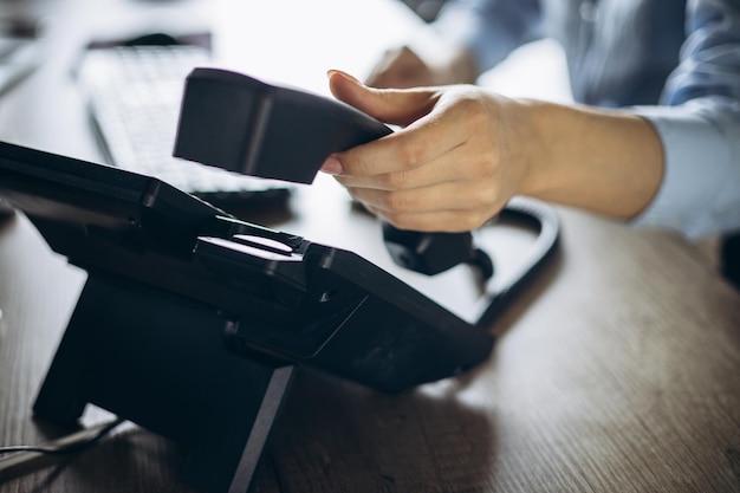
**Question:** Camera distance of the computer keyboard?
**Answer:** around 101.6 centimetres

